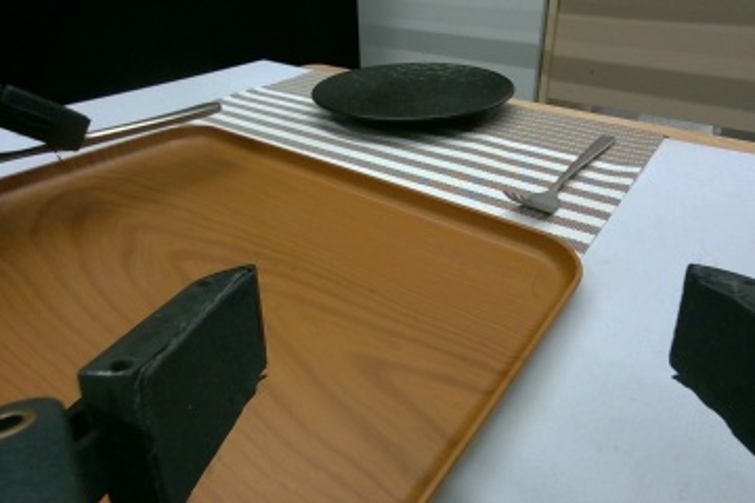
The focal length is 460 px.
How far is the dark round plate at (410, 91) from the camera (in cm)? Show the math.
Physical size ≈ 20.3 cm
Opposite edges: (313, 93), (512, 93)
Size in pixels = 512 − 313 = 199 px
Depth = focal length × physical size ÷ size in pixels = 460 × 20.3 ÷ 199 = 46.9 cm
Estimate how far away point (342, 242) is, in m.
0.270
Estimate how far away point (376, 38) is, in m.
1.725
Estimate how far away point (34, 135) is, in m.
0.263
